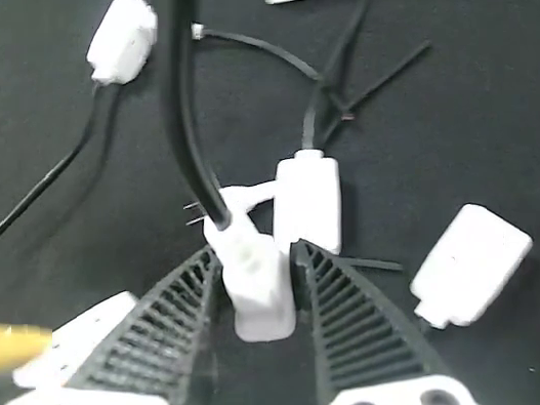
If a text caption were centered exactly between the white socket block at (307, 204) and the loose white block at (471, 264), on which side of the caption would the loose white block at (471, 264) be: right or left? Right
If the image were flipped horizontally, which would be further left, the loose white block at (471, 264) or the white socket block at (307, 204)? The loose white block
